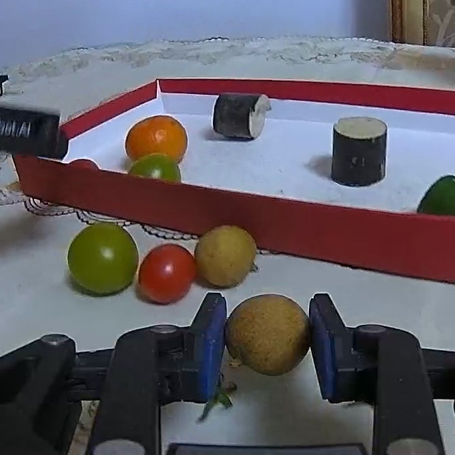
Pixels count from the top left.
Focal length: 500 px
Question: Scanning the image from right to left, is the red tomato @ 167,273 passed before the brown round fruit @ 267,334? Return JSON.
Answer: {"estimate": "no"}

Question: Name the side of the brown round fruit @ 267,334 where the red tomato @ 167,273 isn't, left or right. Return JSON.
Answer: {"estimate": "right"}

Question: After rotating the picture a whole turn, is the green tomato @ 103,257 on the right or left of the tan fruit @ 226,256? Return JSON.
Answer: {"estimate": "left"}

